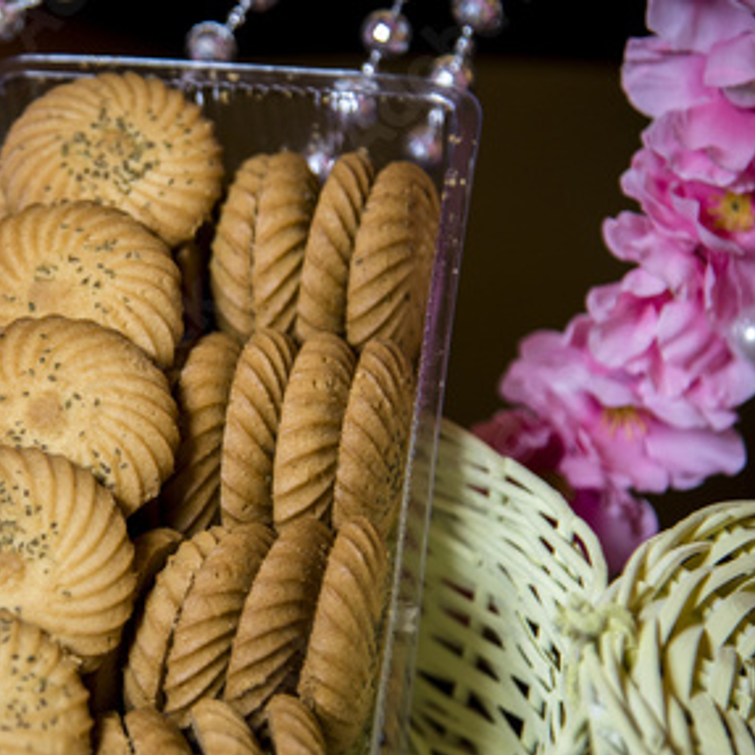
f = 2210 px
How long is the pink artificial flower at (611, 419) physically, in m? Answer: Roughly 0.060 meters.
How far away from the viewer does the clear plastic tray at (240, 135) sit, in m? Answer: About 0.560 meters from the camera.
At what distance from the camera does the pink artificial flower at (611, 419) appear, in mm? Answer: Looks like 544 millimeters.
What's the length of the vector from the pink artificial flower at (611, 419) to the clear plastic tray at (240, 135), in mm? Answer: About 117 millimeters, straight-line.
